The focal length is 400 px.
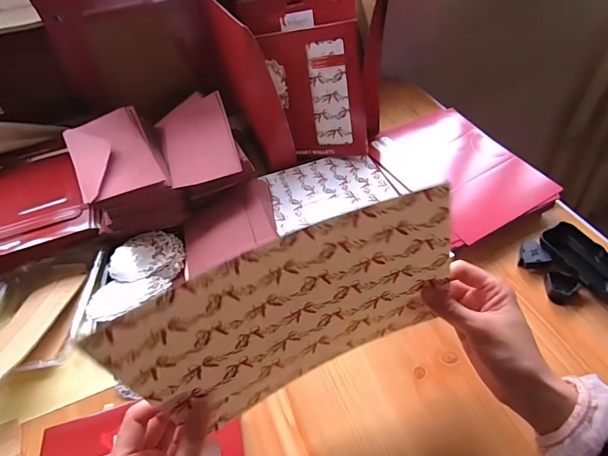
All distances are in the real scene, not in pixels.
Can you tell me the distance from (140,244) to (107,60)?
33.7 centimetres

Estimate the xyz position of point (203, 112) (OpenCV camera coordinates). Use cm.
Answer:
(-15.2, -17.8, 63.5)

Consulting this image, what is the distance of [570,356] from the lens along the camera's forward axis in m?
0.395

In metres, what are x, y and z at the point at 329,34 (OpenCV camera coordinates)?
(0.038, -0.272, 0.558)

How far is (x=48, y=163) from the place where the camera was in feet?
2.400

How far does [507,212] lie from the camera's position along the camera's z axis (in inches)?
21.17

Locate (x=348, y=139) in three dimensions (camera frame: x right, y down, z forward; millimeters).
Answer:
(71, -136, 609)

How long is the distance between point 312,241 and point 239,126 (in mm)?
537

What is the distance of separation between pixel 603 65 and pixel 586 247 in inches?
36.44

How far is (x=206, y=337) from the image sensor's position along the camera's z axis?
0.976 ft

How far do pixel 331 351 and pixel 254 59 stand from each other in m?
0.379

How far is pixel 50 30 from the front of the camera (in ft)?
2.072

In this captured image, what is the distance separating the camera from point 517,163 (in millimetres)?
567

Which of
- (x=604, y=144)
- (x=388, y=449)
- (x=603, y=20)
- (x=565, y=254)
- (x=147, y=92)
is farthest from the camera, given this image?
(x=604, y=144)

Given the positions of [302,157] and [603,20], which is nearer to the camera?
[302,157]

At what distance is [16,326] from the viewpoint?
1.666ft

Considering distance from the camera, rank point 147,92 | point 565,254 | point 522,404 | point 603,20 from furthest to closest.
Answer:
point 603,20 → point 147,92 → point 565,254 → point 522,404

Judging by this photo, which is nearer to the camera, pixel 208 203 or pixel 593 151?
pixel 208 203

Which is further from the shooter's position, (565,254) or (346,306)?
(565,254)

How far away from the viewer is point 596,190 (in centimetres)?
128.7

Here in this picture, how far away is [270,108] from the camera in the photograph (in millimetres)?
572

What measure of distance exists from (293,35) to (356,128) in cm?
15.9

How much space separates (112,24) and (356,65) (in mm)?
401
